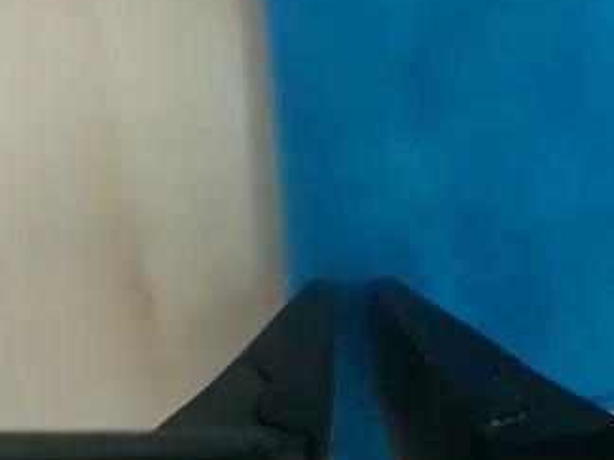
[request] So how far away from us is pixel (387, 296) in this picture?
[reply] 0.099 meters
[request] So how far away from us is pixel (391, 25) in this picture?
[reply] 0.126 meters
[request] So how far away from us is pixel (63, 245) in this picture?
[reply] 0.120 meters
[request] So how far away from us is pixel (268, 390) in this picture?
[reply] 0.067 meters
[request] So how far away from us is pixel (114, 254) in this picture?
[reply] 0.123 meters
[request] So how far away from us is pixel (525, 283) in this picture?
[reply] 0.137 meters
